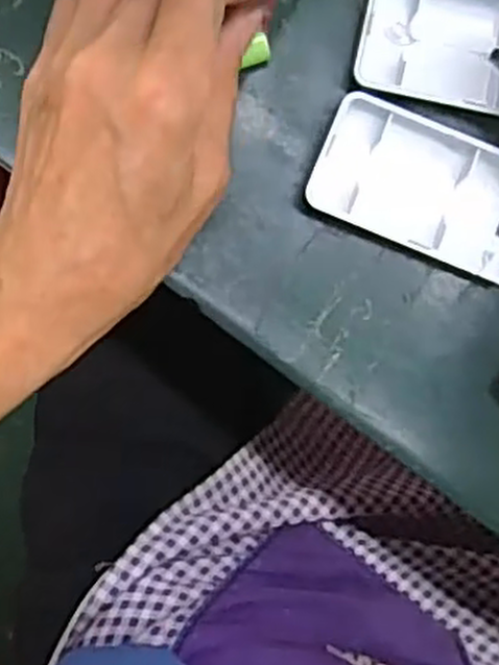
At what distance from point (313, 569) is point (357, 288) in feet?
0.853

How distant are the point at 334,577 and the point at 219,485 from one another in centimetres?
8.9

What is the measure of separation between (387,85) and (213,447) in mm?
309

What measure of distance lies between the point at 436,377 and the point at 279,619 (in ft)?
0.726

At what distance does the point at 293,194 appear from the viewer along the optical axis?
0.312 meters

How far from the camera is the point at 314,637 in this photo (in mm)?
494

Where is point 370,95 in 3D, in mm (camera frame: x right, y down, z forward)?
(43, -86, 297)

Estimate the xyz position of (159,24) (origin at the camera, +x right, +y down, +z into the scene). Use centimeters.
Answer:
(-2.7, -9.2, 23.9)

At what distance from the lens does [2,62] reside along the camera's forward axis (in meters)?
0.300

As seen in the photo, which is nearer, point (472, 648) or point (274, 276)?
point (274, 276)

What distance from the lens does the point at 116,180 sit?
0.243 m

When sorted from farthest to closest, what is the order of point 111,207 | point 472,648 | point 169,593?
point 472,648
point 169,593
point 111,207

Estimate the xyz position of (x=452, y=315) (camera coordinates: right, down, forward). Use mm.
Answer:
(76, -8, 323)

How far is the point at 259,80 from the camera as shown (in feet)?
1.010

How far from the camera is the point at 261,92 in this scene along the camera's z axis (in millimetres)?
308

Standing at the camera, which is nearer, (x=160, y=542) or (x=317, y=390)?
(x=317, y=390)

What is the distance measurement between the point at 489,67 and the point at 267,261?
0.111m

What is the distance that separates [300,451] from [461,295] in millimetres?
274

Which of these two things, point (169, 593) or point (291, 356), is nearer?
point (291, 356)

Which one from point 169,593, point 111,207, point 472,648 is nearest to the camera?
point 111,207

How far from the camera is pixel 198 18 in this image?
239 mm

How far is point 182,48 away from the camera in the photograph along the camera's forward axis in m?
0.236

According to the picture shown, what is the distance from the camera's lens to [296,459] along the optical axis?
1.883 feet
